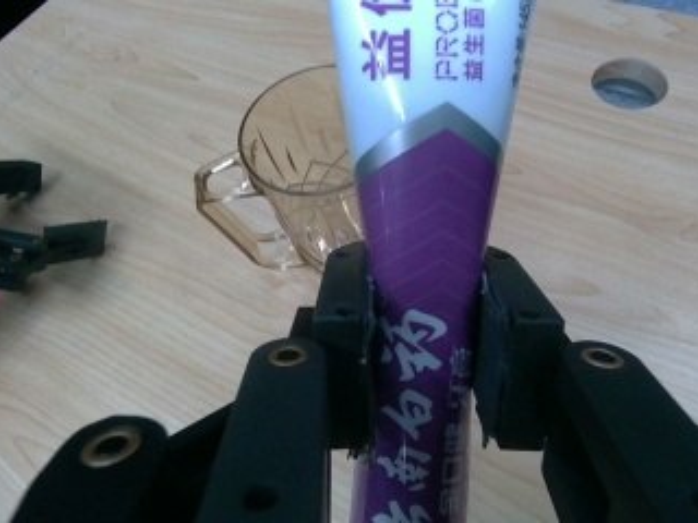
How far is the tube seen at (x=422, y=177) from me, looking through this camera (cm)? Format: JSON
Answer: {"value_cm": 7.8}
Which one's nearer, pixel (x=138, y=489) or pixel (x=677, y=232)? Format: JSON
Answer: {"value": "pixel (x=138, y=489)"}
I need to know which is nearer the camera, pixel (x=51, y=155) or pixel (x=304, y=349). Format: JSON
Answer: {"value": "pixel (x=304, y=349)"}
Report the depth value at pixel (x=688, y=369). (in cm) Format: JSON
Answer: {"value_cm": 23.3}
